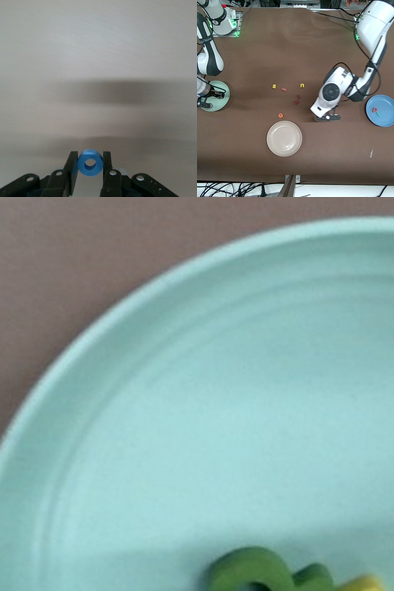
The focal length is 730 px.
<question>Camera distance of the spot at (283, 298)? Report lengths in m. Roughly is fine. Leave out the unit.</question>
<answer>0.18</answer>
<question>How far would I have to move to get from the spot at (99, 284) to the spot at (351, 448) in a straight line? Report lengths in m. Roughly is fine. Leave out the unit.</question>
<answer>0.08</answer>
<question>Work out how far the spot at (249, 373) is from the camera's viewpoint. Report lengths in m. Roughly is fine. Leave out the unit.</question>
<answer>0.19</answer>
